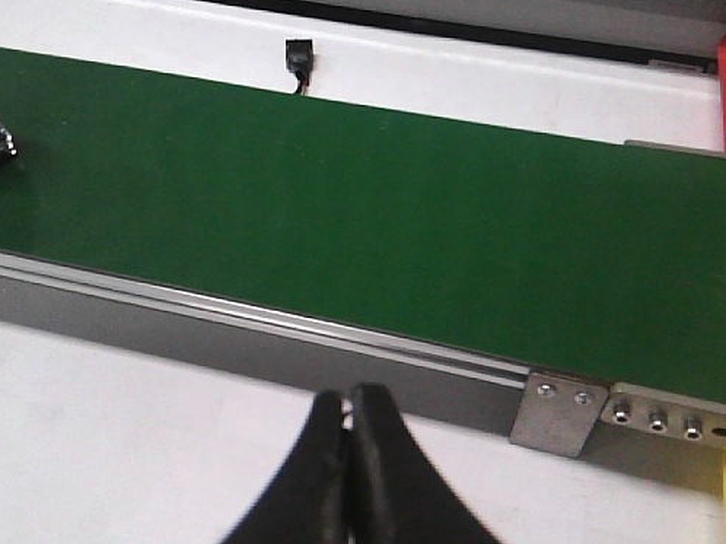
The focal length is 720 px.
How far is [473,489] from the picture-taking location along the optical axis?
0.35 meters

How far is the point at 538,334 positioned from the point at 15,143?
300 mm

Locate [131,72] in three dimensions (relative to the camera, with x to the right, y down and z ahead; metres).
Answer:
(-0.141, -0.122, 0.434)

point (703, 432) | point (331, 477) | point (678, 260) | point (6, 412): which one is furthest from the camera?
point (6, 412)

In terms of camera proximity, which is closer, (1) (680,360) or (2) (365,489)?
(2) (365,489)

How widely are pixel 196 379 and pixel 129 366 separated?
39 mm

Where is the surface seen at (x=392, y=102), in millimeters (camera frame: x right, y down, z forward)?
(22, -123, 520)

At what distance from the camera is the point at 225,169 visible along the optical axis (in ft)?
1.26

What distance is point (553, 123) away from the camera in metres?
0.50

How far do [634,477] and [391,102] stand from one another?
29.9 cm

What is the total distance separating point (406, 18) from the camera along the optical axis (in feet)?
1.89

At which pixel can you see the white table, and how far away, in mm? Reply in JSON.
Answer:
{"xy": [63, 441], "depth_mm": 368}

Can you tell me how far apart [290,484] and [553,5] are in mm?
516

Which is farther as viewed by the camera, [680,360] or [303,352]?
[303,352]

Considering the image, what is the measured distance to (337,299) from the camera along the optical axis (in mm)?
332

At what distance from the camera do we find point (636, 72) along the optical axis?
1.757 ft

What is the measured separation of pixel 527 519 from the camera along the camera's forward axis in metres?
0.34

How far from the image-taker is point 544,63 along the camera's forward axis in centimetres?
54.3
